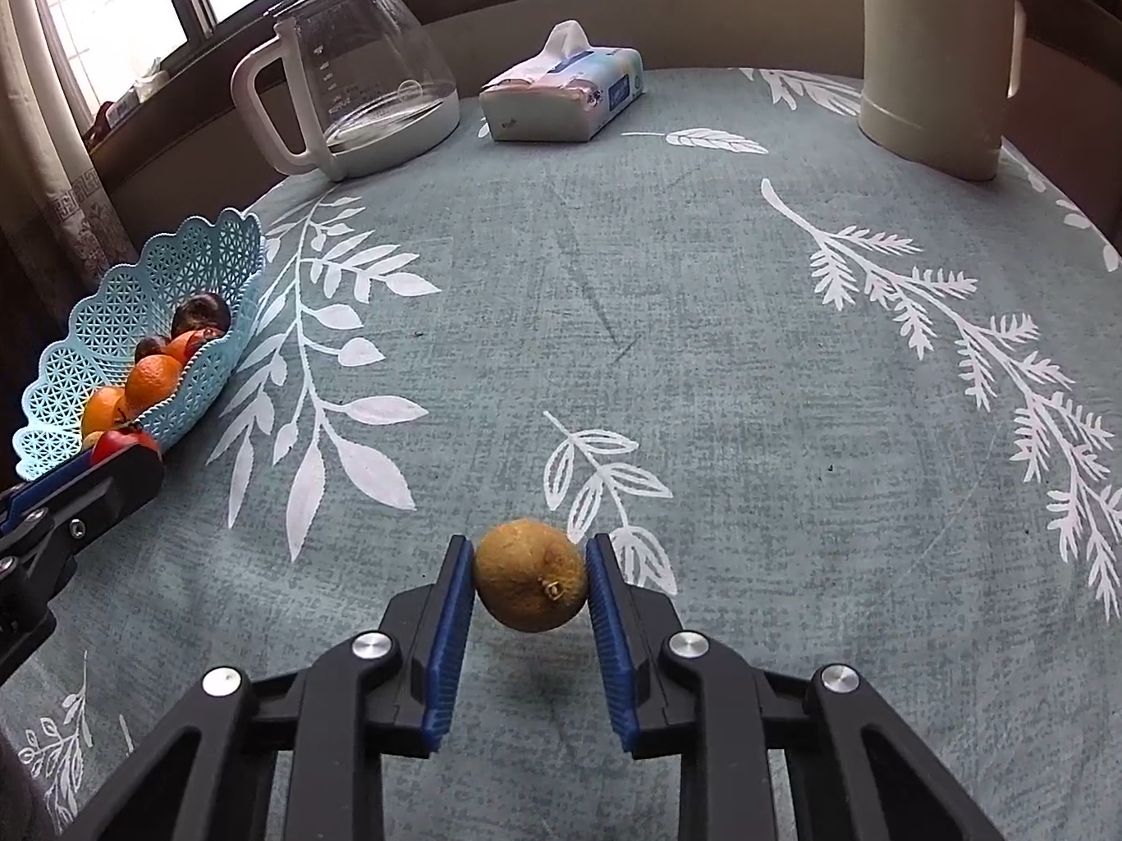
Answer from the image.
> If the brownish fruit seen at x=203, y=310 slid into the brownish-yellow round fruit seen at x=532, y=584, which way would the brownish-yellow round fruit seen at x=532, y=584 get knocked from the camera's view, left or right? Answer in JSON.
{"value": "right"}
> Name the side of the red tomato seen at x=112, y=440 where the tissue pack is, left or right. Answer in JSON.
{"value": "right"}
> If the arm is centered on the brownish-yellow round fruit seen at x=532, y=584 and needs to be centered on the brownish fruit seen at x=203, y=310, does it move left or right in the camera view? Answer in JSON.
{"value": "left"}
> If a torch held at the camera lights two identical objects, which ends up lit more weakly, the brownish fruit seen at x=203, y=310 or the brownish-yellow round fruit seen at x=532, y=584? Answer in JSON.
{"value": "the brownish fruit"}
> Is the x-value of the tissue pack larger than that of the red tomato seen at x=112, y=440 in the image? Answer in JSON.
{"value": "yes"}
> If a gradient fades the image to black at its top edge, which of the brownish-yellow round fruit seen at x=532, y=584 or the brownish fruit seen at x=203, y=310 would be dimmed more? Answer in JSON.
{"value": "the brownish fruit"}
